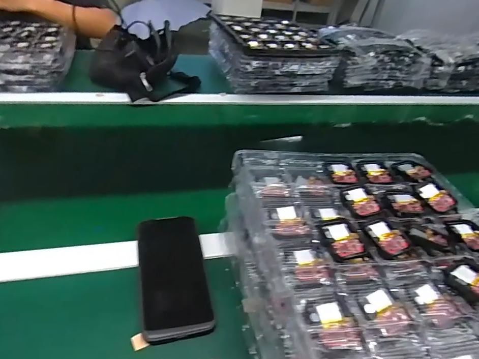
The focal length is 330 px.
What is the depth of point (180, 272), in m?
0.38
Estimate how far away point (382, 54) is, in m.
0.95
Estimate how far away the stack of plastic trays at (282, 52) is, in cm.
91.8
